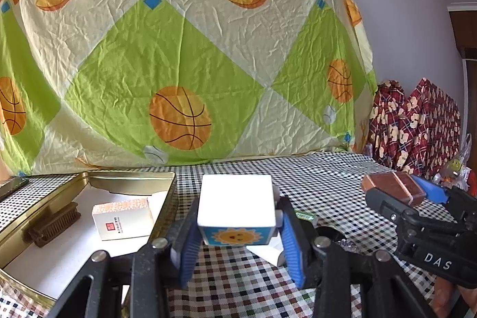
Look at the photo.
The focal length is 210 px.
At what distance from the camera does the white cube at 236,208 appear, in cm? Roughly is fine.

10 cm

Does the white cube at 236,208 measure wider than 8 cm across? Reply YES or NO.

NO

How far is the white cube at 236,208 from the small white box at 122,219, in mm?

194 mm

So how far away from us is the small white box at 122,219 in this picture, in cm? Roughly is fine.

22 cm

